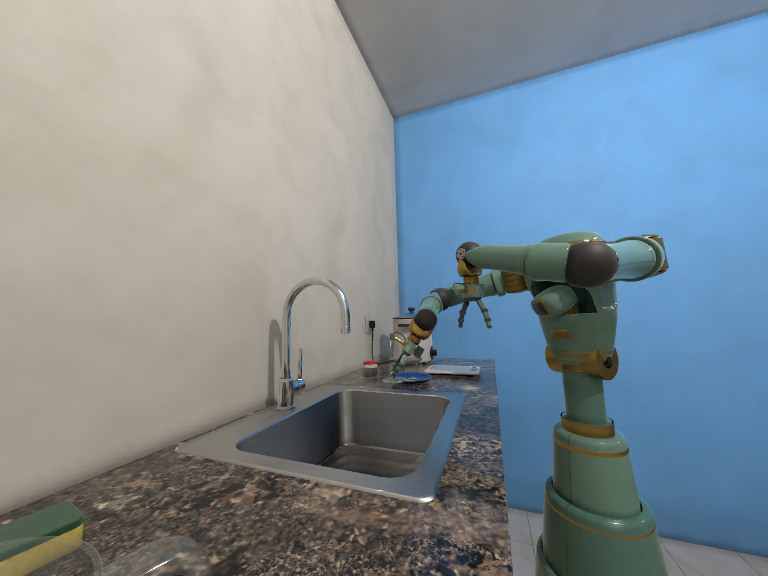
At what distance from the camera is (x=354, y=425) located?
935mm

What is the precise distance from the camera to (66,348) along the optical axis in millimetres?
435

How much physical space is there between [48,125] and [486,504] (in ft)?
2.754

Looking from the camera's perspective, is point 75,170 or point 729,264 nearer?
point 75,170

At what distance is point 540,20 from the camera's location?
58.65 inches

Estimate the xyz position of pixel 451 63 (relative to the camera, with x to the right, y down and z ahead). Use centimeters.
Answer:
(41.6, -138.3, 173.0)

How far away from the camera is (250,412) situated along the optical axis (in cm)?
75.2

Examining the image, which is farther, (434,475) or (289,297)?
(289,297)

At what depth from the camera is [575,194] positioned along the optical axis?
1712 millimetres

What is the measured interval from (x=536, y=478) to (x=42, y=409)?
2093 mm

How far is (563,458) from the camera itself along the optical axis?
2.454 ft

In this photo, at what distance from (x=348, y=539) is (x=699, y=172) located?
2.302m

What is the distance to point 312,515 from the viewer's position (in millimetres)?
351

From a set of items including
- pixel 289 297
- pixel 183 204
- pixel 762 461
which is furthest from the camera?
pixel 762 461

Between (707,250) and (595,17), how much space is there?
1.362m

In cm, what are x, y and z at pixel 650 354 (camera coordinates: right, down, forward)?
(144.2, 36.0, 151.9)

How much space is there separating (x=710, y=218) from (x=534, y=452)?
1590 millimetres

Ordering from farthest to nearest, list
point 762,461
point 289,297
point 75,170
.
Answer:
point 762,461 > point 289,297 > point 75,170

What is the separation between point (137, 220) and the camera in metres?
0.534

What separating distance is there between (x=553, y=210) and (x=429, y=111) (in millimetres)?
1155

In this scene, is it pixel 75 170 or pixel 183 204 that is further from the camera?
pixel 183 204

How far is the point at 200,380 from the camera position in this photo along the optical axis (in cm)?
62.9

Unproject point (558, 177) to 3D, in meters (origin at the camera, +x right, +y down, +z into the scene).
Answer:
(1.090, -0.690, 1.754)
